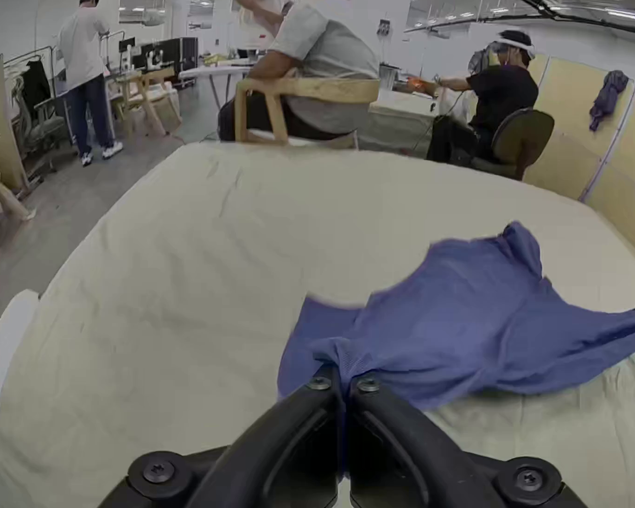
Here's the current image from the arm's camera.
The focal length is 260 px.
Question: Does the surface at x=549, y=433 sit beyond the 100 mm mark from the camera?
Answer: Yes

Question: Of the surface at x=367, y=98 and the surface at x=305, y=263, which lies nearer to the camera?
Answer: The surface at x=305, y=263

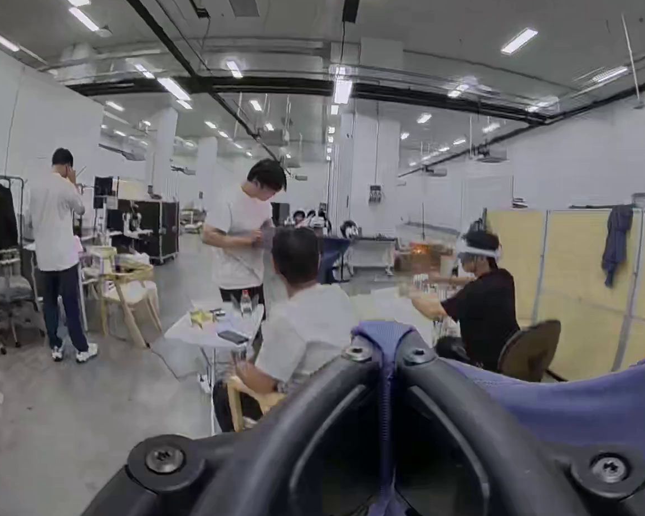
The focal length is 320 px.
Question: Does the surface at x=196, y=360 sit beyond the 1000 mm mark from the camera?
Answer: Yes

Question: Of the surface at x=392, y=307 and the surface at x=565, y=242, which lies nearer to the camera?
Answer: The surface at x=565, y=242

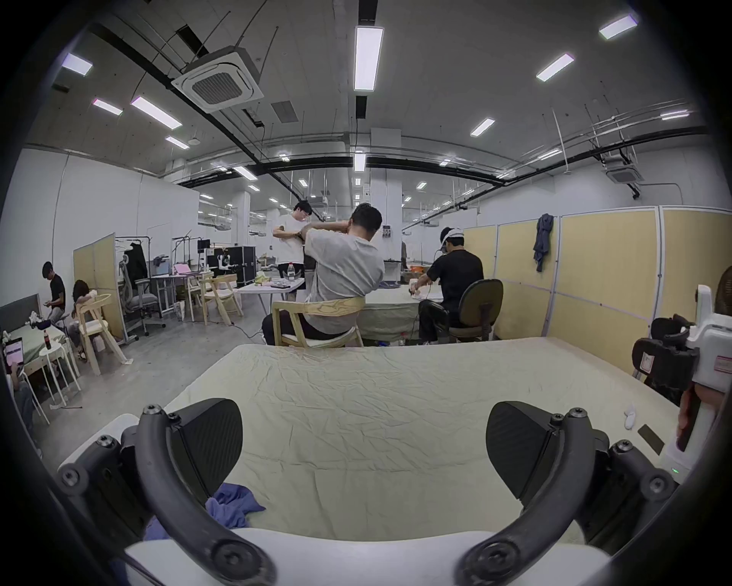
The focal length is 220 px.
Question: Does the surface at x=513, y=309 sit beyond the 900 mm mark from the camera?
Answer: Yes

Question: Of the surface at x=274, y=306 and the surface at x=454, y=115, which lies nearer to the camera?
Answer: The surface at x=274, y=306

